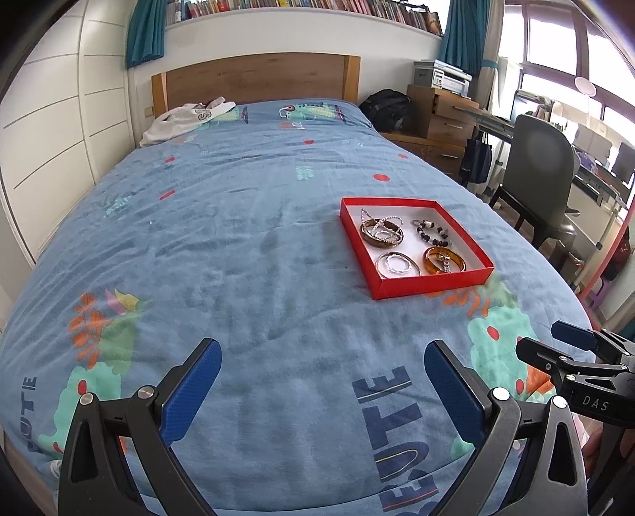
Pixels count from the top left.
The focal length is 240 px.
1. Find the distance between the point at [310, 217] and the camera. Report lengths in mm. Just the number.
425
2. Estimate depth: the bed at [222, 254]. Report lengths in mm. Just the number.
349
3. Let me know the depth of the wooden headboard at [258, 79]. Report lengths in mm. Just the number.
1299
